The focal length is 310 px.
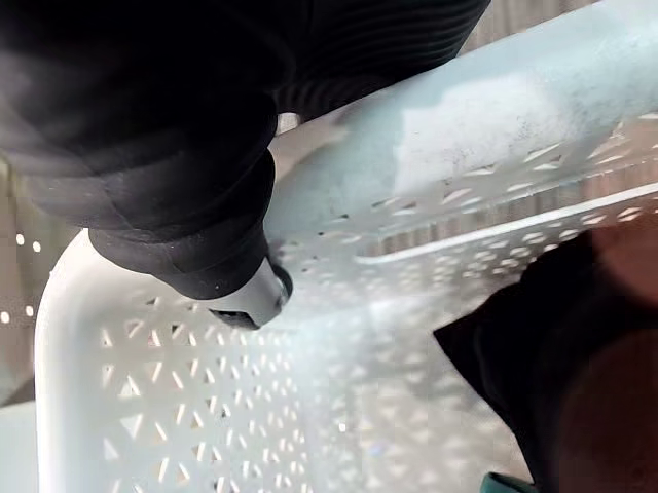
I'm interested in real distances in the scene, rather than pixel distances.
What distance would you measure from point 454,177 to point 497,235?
8.3 cm

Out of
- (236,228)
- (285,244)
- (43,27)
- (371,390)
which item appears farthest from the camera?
(371,390)

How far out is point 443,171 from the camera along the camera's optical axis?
8.2 centimetres

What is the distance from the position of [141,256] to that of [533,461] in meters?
0.190

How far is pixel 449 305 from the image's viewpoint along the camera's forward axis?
23.7 centimetres

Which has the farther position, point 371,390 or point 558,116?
point 371,390

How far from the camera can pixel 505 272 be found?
0.216 m

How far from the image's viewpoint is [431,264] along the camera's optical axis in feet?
0.575

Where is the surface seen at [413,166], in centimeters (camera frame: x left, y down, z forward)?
(-2.5, -2.4, 8.2)

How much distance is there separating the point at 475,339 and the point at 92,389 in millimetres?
204

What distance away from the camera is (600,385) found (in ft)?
0.432

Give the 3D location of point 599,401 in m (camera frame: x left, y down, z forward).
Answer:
(-0.120, 0.061, 0.130)

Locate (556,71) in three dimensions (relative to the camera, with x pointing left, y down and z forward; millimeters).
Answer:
(-54, -43, 69)

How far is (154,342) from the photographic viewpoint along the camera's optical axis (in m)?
0.124

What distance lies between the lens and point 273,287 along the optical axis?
106mm

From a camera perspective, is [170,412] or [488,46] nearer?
[488,46]

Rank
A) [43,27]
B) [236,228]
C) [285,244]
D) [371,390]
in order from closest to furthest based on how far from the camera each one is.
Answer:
[43,27]
[236,228]
[285,244]
[371,390]

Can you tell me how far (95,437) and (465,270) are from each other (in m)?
0.202

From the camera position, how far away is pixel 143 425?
0.380 ft

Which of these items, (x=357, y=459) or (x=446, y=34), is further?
(x=357, y=459)

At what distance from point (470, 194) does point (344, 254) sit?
0.170ft

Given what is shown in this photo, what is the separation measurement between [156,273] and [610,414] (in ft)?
0.583

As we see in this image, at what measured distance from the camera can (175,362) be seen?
0.133m
